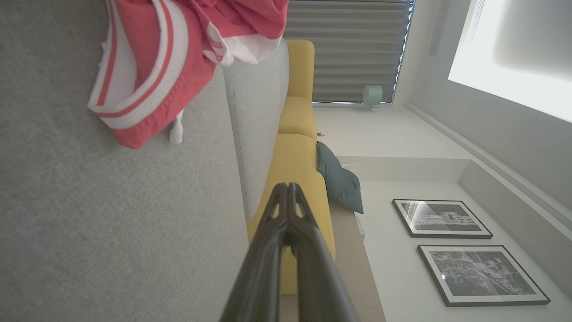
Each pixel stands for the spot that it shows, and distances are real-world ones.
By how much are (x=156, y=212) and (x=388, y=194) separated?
2144 millimetres

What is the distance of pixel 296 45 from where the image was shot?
2.536 m

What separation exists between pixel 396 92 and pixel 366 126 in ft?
4.585

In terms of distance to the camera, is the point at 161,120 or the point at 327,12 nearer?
the point at 161,120

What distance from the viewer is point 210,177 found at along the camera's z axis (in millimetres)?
299

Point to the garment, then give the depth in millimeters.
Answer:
(170, 57), 125 millimeters

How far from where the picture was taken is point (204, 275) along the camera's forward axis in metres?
0.285

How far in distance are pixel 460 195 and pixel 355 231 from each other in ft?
4.748

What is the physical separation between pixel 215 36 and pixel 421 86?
4.051 meters

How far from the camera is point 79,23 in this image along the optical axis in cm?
11.9

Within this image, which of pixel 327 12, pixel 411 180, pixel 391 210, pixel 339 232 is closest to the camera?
pixel 339 232

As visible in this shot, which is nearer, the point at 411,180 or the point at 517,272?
the point at 517,272

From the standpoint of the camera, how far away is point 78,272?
0.413ft

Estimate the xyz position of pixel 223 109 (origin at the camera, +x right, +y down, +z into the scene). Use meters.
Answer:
(-0.105, -0.102, 0.364)

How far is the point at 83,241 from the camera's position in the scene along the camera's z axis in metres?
0.128

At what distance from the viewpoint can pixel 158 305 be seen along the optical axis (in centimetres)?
19.7

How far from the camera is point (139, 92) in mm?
123

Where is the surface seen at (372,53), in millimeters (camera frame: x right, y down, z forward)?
(1339, -1823, 3362)
